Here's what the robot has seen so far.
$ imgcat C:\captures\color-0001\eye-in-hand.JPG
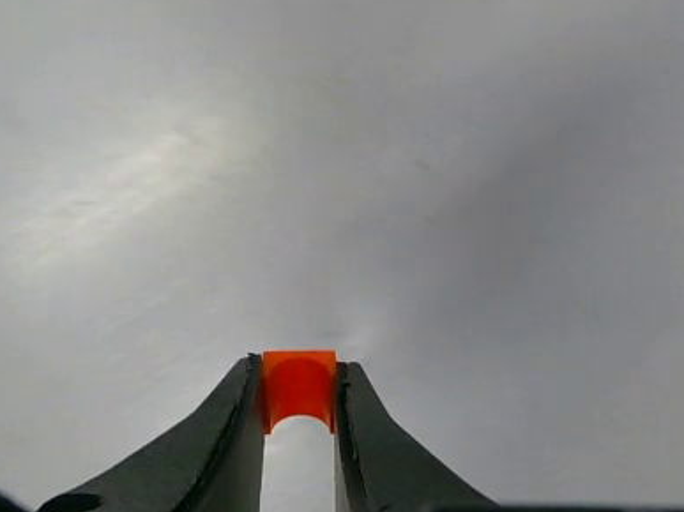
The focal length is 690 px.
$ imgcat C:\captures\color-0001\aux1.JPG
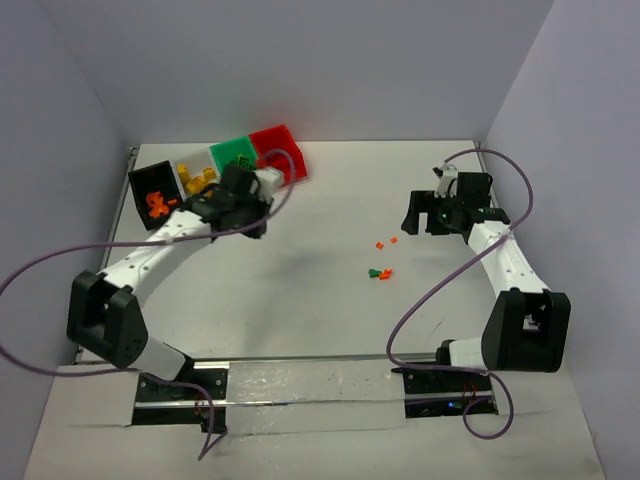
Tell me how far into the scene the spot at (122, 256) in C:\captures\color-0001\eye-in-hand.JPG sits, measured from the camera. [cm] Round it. 28
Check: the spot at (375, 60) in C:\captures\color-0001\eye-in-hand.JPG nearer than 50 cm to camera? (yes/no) Yes.
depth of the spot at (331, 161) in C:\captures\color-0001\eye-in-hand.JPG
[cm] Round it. 28
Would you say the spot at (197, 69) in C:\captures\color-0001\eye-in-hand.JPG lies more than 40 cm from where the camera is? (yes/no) No.
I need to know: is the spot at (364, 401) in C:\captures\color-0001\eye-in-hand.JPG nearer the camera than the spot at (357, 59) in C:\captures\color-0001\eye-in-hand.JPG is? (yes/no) Yes.
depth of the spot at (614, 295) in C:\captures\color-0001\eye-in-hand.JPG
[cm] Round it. 29
